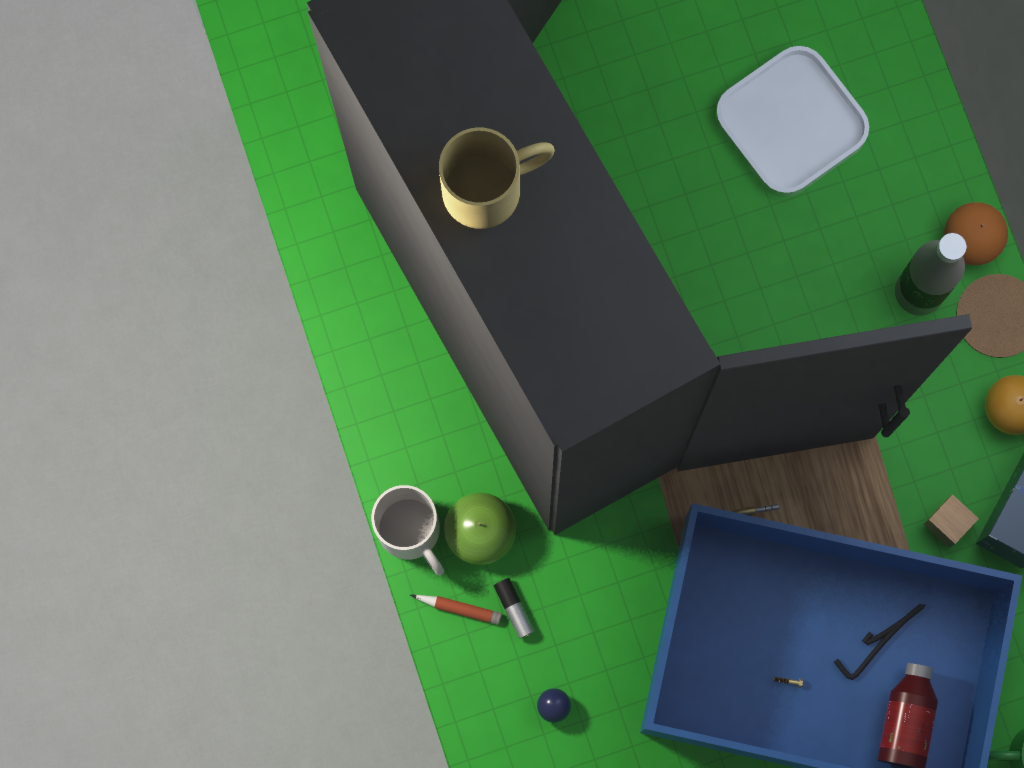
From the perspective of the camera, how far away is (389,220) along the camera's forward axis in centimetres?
268.2

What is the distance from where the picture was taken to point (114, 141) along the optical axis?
375.7 cm

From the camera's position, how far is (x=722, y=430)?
259.8 centimetres

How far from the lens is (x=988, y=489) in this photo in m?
2.863

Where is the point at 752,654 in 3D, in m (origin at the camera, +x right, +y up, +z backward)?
(0.282, -0.317, -2.826)

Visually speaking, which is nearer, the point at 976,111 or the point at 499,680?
the point at 499,680

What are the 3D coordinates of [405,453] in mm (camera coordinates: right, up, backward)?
(-127, -83, -2875)

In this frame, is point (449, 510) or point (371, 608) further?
point (371, 608)

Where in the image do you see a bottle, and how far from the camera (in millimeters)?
[909,719], 2757 millimeters

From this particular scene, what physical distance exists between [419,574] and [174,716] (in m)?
0.889

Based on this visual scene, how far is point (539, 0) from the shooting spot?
9.324ft

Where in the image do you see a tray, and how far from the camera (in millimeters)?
(792, 121), 2942 millimeters

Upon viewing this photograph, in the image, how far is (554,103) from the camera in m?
2.271

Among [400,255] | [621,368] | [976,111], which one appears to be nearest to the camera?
[621,368]

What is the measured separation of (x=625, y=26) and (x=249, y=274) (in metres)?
0.965

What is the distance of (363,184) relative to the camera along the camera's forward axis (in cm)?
277.2

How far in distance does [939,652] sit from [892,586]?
0.094 m

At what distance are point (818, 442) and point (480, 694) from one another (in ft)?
1.618

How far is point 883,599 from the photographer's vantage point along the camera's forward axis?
283.7 centimetres
